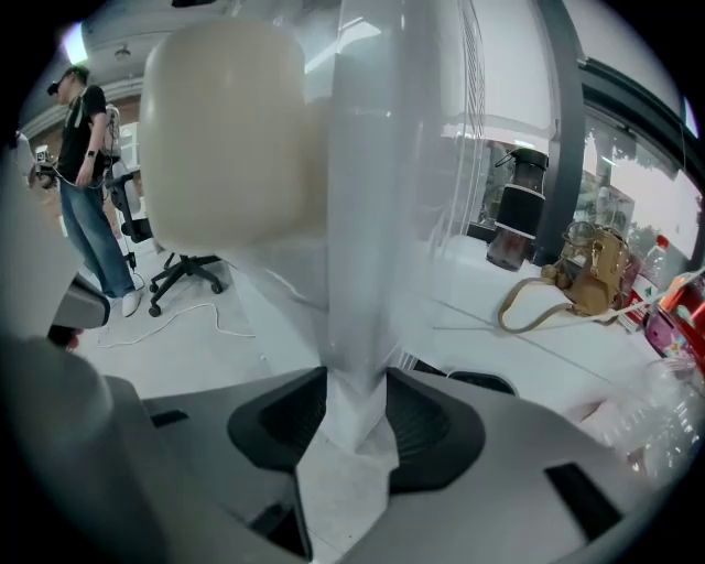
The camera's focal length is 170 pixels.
Question: Based on this photo, what's the distance between the spot at pixel (x=203, y=334) and the spot at pixel (x=219, y=271) (centimeters)? Format: JSON
Answer: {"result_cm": 64.5}

Question: Which is the closer of the two, the spot at pixel (x=219, y=271) or the spot at pixel (x=469, y=375)? Format: JSON
Answer: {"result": "spot at pixel (x=469, y=375)"}

Question: Which is farther away in this picture, the spot at pixel (x=495, y=318) or the spot at pixel (x=203, y=334)? Format: JSON
Answer: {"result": "spot at pixel (x=203, y=334)"}

Question: For my depth test, please say which of the spot at pixel (x=497, y=323) and the spot at pixel (x=456, y=345) is the farther object. Format: JSON
Answer: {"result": "spot at pixel (x=456, y=345)"}

Question: Depth reading at the spot at pixel (x=497, y=381) (centimeters)? Format: JSON
Answer: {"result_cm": 26.3}

Question: Can you measure the spot at pixel (x=497, y=323) to the spot at pixel (x=495, y=318) (centimeters)? Format: JSON
Answer: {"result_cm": 1.1}

